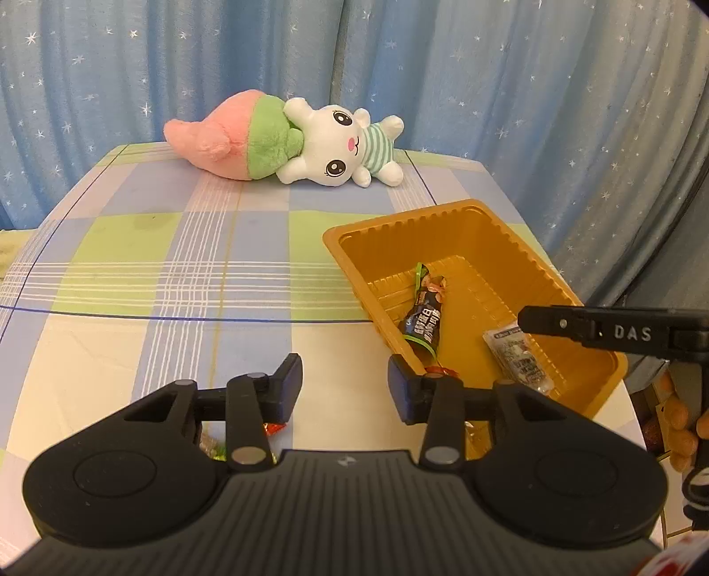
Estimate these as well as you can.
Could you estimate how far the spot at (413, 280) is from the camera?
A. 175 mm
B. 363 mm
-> B. 363 mm
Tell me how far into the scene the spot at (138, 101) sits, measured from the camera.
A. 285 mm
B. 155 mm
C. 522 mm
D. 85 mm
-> C. 522 mm
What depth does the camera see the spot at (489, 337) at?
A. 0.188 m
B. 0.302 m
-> B. 0.302 m
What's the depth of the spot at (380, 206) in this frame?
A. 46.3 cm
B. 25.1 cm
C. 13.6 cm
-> A. 46.3 cm
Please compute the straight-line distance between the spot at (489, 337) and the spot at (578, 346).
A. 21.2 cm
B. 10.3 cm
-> B. 10.3 cm
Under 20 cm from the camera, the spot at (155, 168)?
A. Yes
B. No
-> B. No
